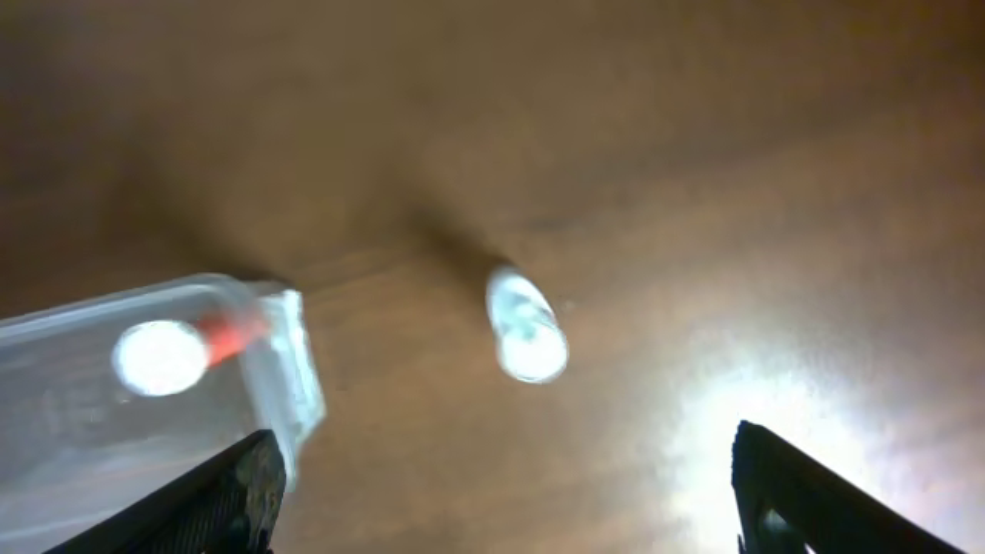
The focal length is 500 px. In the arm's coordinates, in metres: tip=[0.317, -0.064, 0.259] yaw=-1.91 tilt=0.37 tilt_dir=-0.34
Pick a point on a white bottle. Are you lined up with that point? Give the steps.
White bottle: pixel (525, 327)
Spot straight below the gripper: (490, 322)
Offset right in the image ≈ 0.016 m
Offset up in the image ≈ 0.002 m
Image right, in the arm's axes = (cos(yaw), sin(yaw)) = (cos(-1.91), sin(-1.91)) = (-0.333, -0.943)
Image up, in the arm's axes = (-sin(yaw), cos(yaw)) = (0.943, -0.333)
Move = offset right × image right + offset up × image up = 0.016 × (-0.333, -0.943) + 0.002 × (0.943, -0.333) = (-0.003, -0.016) m
New position = tip + move = (0.317, -0.064) + (-0.003, -0.016) = (0.314, -0.080) m
Length of the move = √((-0.003)² + (-0.016)²) = 0.016 m
Lined up (within 0.02 m)? 0.016 < 0.02, so yes
